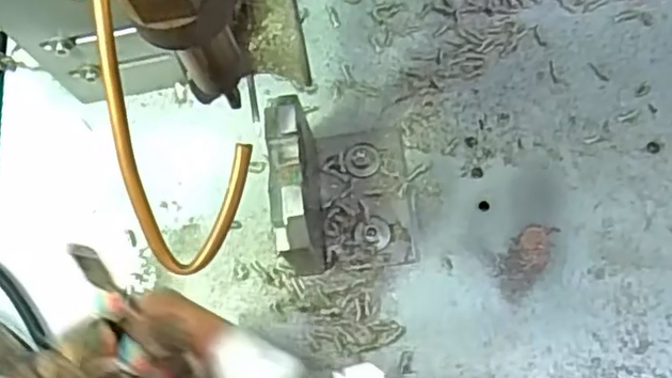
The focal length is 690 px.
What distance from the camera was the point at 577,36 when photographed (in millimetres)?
257

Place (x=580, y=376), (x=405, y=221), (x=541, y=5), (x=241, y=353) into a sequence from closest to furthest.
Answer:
(x=241, y=353) → (x=580, y=376) → (x=405, y=221) → (x=541, y=5)

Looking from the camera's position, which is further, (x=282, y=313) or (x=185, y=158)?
(x=185, y=158)

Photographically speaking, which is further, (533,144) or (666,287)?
(533,144)

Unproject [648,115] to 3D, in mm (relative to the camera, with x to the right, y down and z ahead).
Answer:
(110, -26, 243)

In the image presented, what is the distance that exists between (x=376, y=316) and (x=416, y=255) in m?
0.03

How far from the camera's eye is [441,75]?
25.7 cm

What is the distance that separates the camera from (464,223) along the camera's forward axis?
238 mm

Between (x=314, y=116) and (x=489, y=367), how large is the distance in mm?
108

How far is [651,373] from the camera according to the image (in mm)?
214

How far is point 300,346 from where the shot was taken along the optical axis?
0.23 metres

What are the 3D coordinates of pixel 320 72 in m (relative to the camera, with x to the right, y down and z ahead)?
(-0.006, -0.045, 0.265)

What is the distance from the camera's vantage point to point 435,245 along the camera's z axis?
0.775 feet

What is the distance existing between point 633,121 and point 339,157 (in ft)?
0.34

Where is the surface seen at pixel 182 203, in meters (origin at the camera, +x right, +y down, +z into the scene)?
(-0.056, 0.005, 0.254)

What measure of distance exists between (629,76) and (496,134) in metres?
0.05

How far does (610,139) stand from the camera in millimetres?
242

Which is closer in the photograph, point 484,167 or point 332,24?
point 484,167

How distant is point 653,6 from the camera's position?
25.7 cm

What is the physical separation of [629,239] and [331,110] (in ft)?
0.37

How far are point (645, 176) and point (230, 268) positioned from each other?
146 millimetres

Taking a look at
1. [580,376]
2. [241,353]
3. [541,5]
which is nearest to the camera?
[241,353]

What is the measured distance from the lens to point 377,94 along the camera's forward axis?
0.26 metres
